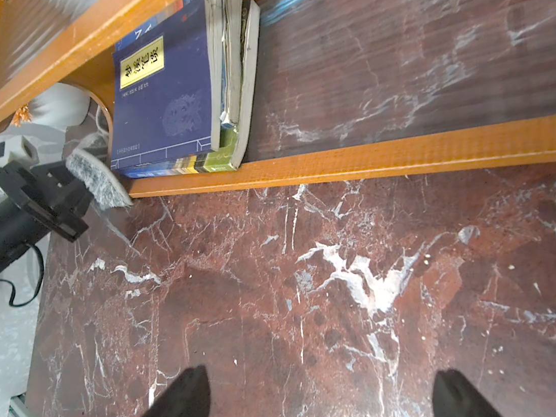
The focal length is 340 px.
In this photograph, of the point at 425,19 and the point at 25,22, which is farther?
the point at 25,22

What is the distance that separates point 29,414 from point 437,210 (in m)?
0.736

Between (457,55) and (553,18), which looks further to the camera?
(457,55)

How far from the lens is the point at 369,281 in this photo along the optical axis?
230 mm

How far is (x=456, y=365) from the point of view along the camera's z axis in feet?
0.617

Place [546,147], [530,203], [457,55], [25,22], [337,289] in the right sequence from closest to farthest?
[546,147], [530,203], [457,55], [337,289], [25,22]

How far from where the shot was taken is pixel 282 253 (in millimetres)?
287

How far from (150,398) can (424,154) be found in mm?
373

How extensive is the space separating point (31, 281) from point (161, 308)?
1.494ft

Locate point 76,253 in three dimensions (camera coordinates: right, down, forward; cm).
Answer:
(-31.1, 6.3, 58.5)

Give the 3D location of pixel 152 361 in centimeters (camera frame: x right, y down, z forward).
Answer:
(-13.4, 15.4, 40.3)

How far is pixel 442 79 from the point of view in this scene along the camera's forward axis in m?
0.204

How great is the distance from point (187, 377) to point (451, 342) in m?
0.162

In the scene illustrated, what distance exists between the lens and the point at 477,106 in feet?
0.617

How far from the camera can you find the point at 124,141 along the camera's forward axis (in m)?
0.404

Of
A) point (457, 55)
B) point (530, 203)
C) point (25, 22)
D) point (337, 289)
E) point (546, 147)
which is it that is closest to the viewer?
point (546, 147)

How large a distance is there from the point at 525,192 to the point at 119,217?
477mm

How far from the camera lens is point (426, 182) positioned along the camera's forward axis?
20.7cm

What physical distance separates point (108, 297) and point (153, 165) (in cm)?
20.7

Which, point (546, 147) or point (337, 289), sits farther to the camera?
point (337, 289)

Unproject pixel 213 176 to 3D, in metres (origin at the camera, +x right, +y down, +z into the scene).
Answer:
(-0.057, -0.028, 0.323)

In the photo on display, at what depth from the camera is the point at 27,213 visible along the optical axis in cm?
43.6

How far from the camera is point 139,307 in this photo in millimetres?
435
